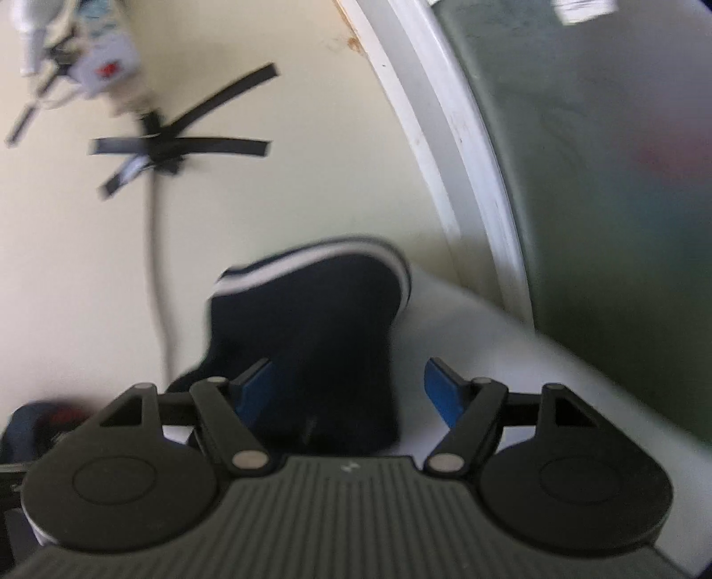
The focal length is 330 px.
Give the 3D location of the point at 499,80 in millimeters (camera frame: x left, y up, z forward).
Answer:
(-110, 162, 196)

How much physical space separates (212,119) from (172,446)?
1.150ft

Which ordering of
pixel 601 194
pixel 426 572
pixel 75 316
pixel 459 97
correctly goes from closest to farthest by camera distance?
1. pixel 426 572
2. pixel 601 194
3. pixel 459 97
4. pixel 75 316

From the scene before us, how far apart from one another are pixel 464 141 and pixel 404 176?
0.353 ft

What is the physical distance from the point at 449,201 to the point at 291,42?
0.861 feet

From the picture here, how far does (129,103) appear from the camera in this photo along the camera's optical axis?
0.712ft

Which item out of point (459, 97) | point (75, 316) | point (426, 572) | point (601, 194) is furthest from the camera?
point (75, 316)

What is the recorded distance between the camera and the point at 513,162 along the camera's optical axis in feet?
0.809

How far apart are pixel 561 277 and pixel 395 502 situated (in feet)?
0.963

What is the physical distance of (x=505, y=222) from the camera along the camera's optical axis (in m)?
0.291

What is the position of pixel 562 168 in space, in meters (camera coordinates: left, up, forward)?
(-0.153, 0.093, 0.195)

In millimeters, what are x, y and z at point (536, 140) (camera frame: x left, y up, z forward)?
(-138, 116, 203)

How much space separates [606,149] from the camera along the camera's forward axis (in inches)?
5.68

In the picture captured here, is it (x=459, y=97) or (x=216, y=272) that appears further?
(x=216, y=272)

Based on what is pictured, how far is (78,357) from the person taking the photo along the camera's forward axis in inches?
13.68

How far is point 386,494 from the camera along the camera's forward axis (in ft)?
0.161

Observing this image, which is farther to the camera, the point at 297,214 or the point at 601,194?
the point at 297,214

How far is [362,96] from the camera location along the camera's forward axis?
1.083ft

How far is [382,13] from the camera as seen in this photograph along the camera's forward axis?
0.807ft

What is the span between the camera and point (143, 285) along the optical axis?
1.128ft

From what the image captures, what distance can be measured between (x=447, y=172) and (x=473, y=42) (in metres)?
0.158

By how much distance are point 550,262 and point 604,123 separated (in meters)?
0.163

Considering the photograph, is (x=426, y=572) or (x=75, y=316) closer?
(x=426, y=572)
